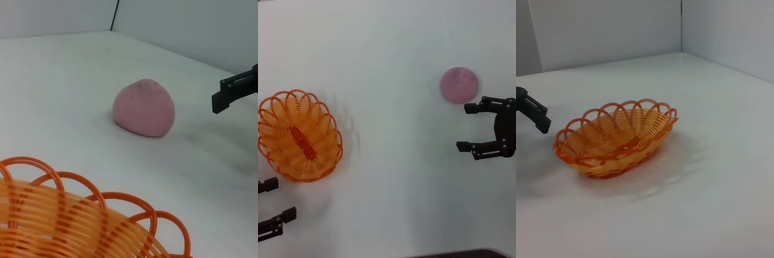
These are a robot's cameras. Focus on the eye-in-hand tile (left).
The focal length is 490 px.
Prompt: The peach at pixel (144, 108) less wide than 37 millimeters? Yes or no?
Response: no

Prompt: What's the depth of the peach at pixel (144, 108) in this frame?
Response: 482 millimeters.

